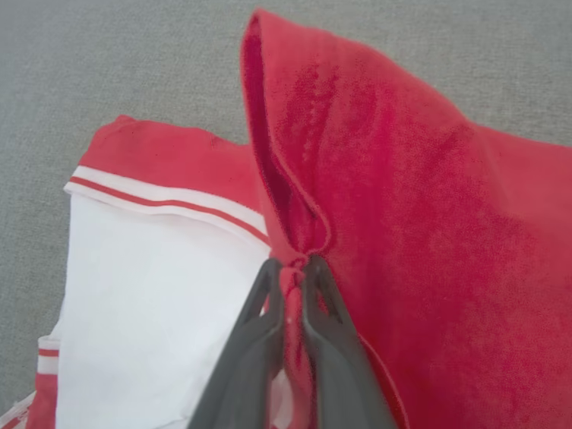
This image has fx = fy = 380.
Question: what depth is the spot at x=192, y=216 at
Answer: About 7.4 in

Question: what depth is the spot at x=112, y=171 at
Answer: About 8.2 in

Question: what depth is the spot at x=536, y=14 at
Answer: About 7.8 in

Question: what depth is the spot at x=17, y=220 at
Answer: About 9.3 in

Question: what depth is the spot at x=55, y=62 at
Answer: About 11.5 in

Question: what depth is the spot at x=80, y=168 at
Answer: About 8.2 in

